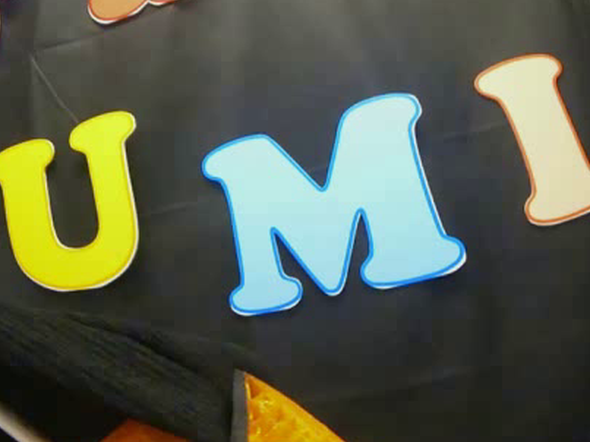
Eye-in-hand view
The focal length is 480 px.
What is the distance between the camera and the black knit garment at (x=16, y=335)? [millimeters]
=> 111 mm
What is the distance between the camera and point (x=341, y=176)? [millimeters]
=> 675 mm
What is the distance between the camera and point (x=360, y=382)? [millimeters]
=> 637 mm
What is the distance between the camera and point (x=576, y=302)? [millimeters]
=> 640 mm
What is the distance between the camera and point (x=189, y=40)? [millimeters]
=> 724 mm
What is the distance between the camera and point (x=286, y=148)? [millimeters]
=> 688 mm
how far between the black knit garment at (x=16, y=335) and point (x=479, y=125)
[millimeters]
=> 703 mm
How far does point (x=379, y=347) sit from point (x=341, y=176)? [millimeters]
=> 285 mm
